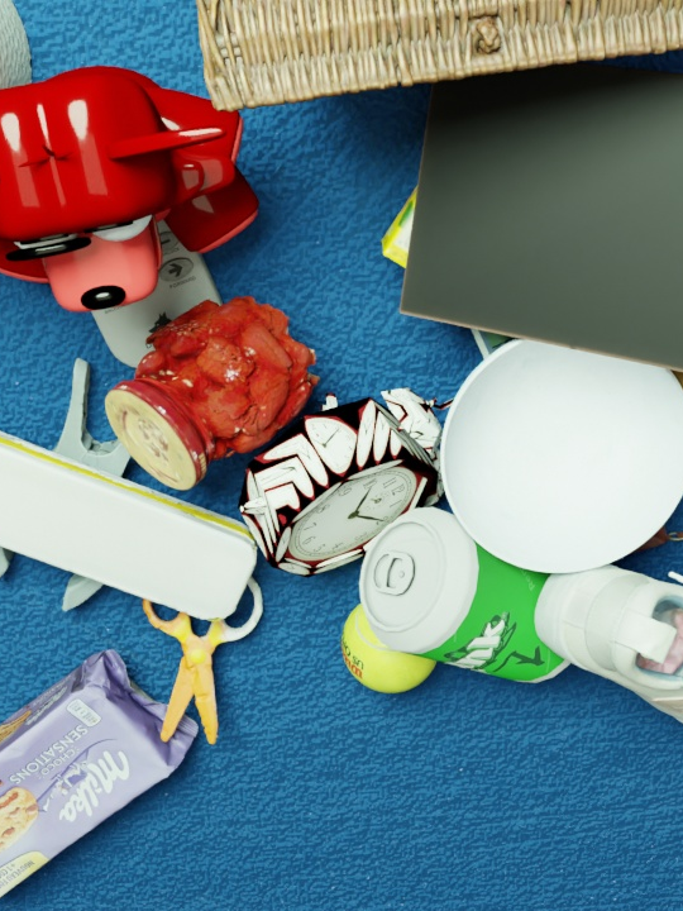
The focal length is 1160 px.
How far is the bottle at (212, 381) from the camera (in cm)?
67.2
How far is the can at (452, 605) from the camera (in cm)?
72.2
